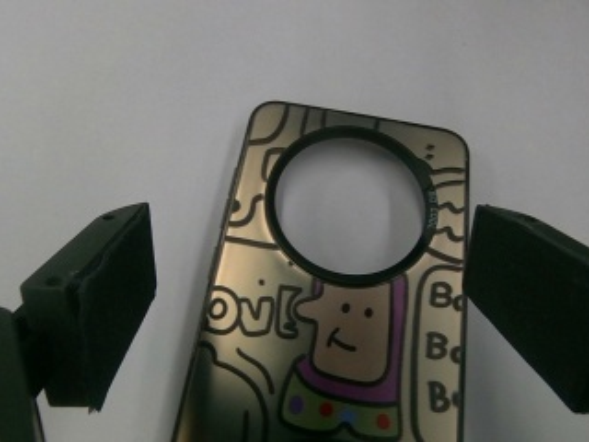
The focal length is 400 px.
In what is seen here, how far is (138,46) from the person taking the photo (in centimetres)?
16.5

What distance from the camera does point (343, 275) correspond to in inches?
4.94

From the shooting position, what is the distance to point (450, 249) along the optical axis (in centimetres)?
13.1

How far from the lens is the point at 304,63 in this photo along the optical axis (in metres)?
0.17

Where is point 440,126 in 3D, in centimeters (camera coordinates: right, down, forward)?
(5.7, -3.7, 15.9)

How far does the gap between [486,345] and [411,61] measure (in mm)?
113

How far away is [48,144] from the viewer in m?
0.15

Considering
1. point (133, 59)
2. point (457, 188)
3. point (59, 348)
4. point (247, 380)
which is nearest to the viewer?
point (59, 348)

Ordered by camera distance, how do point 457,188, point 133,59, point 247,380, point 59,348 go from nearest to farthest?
point 59,348 < point 247,380 < point 457,188 < point 133,59

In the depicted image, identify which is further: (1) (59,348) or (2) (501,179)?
(2) (501,179)

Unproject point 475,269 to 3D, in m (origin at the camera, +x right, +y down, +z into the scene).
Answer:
(0.042, 0.011, 0.096)

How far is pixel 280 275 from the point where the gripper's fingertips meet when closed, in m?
0.02

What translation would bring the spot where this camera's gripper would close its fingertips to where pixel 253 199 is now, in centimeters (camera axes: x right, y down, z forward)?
(-1.6, -1.5, 1.9)

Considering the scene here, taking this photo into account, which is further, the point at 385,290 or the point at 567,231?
the point at 567,231

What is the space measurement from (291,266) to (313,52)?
9.5 centimetres

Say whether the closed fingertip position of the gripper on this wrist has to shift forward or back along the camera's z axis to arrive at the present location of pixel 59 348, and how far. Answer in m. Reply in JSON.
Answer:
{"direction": "back", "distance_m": 0.052}

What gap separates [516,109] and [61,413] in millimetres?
195

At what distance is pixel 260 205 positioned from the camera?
0.13m

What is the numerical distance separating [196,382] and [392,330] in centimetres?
6.0

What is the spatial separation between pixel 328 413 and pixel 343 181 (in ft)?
0.26

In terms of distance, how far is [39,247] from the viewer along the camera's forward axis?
0.443ft

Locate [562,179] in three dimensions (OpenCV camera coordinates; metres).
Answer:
(0.100, -0.015, 0.155)

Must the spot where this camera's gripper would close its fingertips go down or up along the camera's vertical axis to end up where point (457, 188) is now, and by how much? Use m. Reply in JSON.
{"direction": "up", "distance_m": 0.018}

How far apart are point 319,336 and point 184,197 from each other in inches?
2.69

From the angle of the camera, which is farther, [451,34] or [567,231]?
[451,34]

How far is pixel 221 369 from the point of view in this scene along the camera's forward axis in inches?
4.51

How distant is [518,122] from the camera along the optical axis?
0.531 feet
